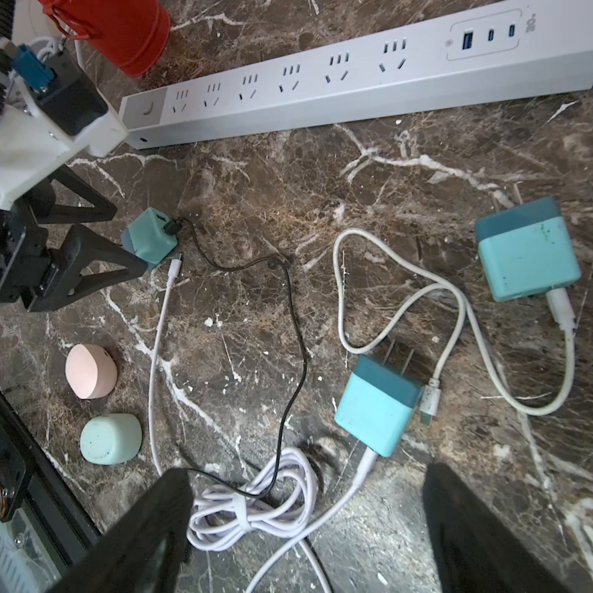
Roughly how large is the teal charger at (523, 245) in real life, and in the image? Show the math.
Actual size ≈ 4.6 cm
Edge pixels: (512, 208), (539, 293)
Apparent size = sqrt((539 - 512)^2 + (293 - 208)^2) = 89 px
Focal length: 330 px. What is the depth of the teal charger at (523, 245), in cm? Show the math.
Distance = focal length * actual size / apparent size = 330 * 4.6 / 89 = 17.1 cm
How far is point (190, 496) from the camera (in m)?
0.099
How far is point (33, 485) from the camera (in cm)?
37.4
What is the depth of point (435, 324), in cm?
21.8
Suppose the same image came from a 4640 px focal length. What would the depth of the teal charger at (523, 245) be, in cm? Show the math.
Distance = focal length * actual size / apparent size = 4640 * 4.6 / 89 = 239.8 cm
